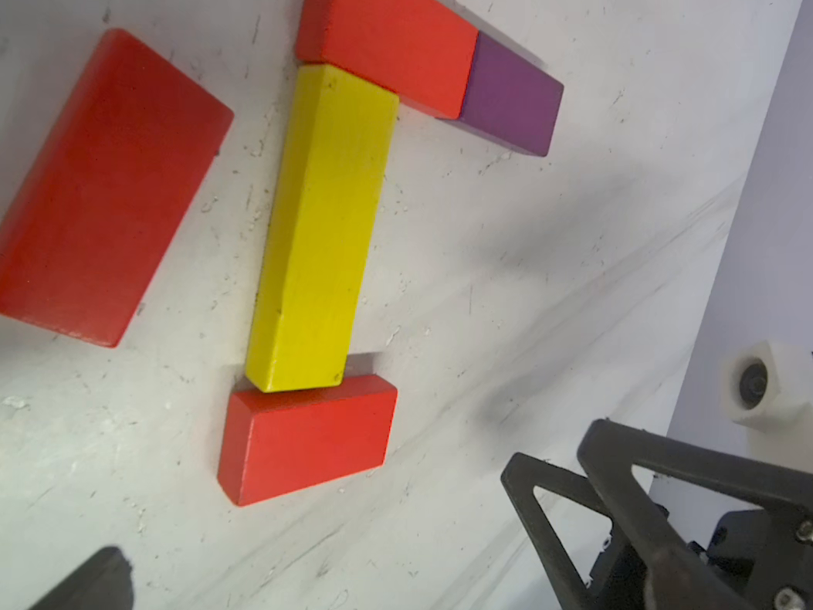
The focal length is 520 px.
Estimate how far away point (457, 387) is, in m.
0.246
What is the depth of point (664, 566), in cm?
9.1
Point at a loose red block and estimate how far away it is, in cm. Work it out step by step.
Pixel: (104, 188)
Edge pixels: (36, 326), (172, 65)
Size in the image = √((172 - 36)² + (326 - 65)²) = 294 px
Real size ≈ 6.0 cm
Distance = focal length × real size / size in the image = 520 × 6.0 / 294 = 10.6 cm
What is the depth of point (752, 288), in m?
0.497
